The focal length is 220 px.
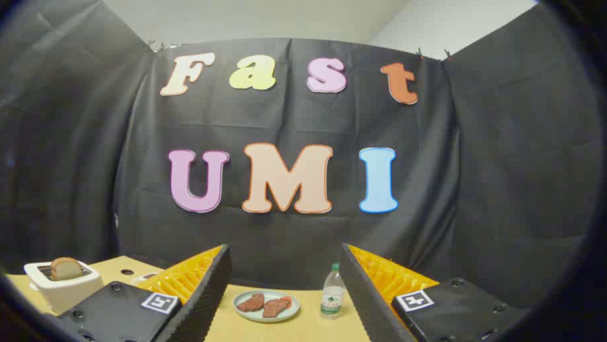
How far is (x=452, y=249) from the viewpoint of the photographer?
826mm

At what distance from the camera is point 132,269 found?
1.985ft

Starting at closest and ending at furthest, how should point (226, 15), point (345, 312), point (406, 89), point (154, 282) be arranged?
point (154, 282) < point (345, 312) < point (406, 89) < point (226, 15)

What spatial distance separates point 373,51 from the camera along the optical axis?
1.06 metres

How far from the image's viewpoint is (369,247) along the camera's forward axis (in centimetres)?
85.7

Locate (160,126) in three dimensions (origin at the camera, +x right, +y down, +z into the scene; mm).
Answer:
(-760, -268, 960)

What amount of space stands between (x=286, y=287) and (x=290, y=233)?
29.1 cm

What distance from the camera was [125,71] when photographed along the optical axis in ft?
2.83

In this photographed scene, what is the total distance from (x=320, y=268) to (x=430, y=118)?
0.99 metres

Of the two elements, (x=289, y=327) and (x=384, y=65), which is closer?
(x=289, y=327)

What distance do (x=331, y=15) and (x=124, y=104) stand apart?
2462 millimetres

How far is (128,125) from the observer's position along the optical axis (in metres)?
0.94

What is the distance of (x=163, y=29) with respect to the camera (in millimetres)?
1753

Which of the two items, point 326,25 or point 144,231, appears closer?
point 144,231

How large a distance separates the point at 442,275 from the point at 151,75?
212.7cm

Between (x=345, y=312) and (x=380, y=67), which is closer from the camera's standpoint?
(x=345, y=312)

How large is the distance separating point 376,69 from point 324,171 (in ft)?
2.36

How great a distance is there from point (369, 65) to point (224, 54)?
0.84 meters

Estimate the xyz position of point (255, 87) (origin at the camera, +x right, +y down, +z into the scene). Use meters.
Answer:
(-0.238, -0.477, 1.002)

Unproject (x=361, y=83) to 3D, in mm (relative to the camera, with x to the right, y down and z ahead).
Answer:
(304, -508, 1010)

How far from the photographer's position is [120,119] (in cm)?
88.8

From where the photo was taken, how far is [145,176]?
2.981 ft

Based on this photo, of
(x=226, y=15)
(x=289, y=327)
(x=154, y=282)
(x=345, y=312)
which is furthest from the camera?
(x=226, y=15)
